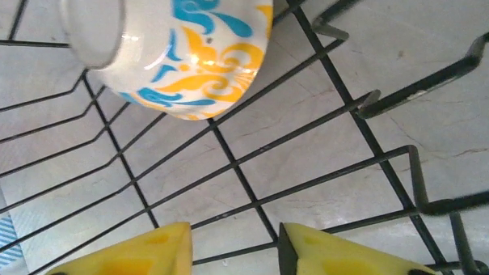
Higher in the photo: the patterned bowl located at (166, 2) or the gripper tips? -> the patterned bowl located at (166, 2)
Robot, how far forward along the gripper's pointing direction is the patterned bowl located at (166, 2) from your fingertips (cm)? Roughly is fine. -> 6cm
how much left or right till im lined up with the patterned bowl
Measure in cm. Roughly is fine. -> left 3cm
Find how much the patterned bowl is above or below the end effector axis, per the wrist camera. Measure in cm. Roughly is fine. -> up 6cm
